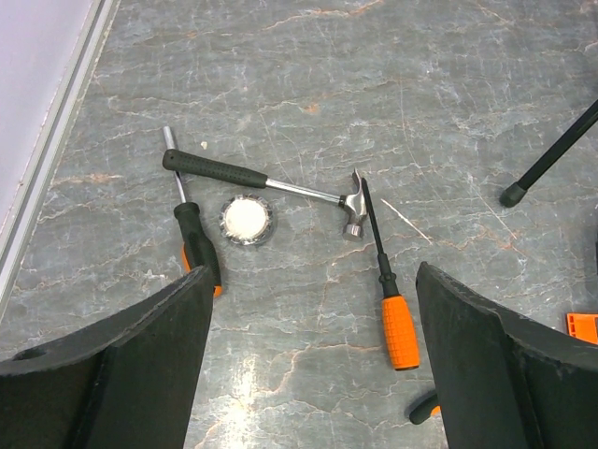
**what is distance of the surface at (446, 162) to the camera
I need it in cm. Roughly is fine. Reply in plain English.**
The distance between the lens and the surface at (446, 162) is 43 cm.

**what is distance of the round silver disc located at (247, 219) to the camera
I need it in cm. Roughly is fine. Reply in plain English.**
The distance between the lens and the round silver disc located at (247, 219) is 40 cm.

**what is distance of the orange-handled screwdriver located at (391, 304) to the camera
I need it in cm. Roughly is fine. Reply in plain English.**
The distance between the lens and the orange-handled screwdriver located at (391, 304) is 36 cm.

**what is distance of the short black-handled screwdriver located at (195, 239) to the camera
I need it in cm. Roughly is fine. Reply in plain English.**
The distance between the lens and the short black-handled screwdriver located at (195, 239) is 38 cm.

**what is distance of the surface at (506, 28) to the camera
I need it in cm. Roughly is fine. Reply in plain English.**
The distance between the lens and the surface at (506, 28) is 50 cm.

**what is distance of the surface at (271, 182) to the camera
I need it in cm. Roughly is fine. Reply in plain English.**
The distance between the lens and the surface at (271, 182) is 41 cm.

